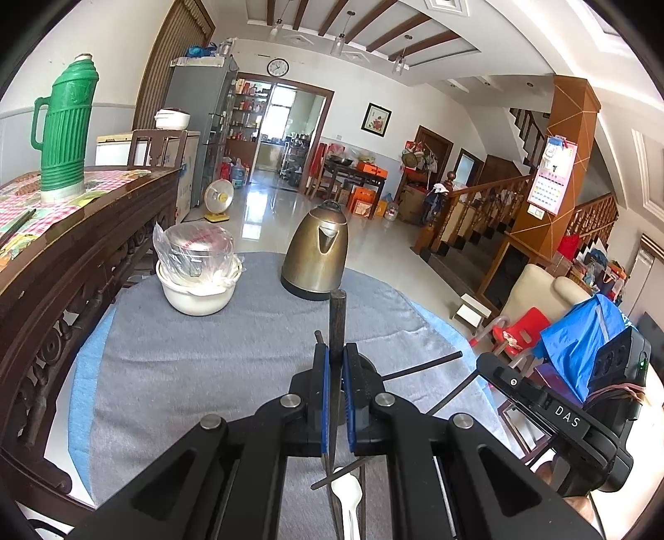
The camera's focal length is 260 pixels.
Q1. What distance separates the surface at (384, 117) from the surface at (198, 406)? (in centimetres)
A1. 486.9 centimetres

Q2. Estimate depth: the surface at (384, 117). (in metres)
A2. 3.790 metres

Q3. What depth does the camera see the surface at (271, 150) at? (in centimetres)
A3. 401.6 centimetres

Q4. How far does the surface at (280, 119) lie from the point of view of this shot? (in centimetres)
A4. 366.9 centimetres

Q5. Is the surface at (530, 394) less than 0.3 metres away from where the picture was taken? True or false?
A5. true

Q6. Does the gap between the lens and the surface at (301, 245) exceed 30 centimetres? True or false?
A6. true

